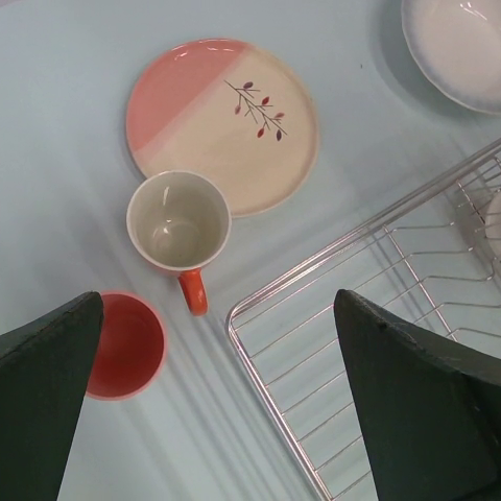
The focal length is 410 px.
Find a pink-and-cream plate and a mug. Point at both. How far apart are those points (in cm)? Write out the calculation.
Pink-and-cream plate: at (219, 110), depth ~ 44.8 cm
Mug: at (180, 219), depth ~ 41.5 cm
Offset in the image plane ~ 13.0 cm
Depth offset = 44.8 - 41.5 = 3.3 cm
Total distance = sqrt(offset in the image plane**2 + depth offset**2) = sqrt(13.0**2 + 3.3**2) = 13.4 cm
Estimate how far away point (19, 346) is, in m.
0.10
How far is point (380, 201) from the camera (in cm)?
45.9
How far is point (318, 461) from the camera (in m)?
0.40
